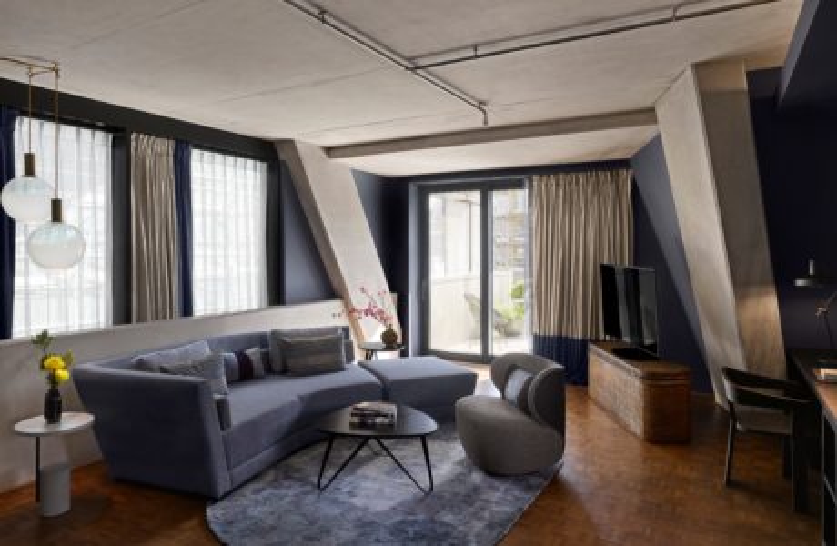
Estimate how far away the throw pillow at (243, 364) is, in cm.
465.2
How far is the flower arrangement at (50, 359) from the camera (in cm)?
335.4
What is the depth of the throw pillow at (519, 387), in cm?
402.3
